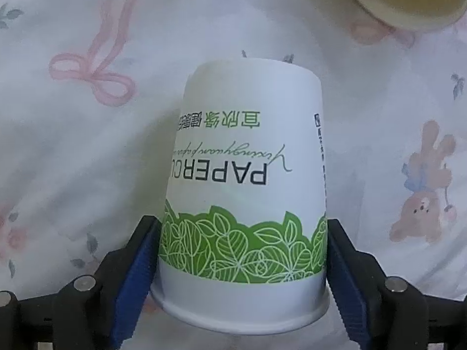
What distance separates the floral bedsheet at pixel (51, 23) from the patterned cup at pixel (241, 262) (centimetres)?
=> Roughly 14.0 centimetres.
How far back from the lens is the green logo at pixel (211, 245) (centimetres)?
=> Roughly 8.3 centimetres.
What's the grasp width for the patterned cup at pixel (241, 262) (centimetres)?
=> Roughly 5.1 centimetres.
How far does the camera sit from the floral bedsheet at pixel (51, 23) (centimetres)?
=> Roughly 12.3 centimetres.
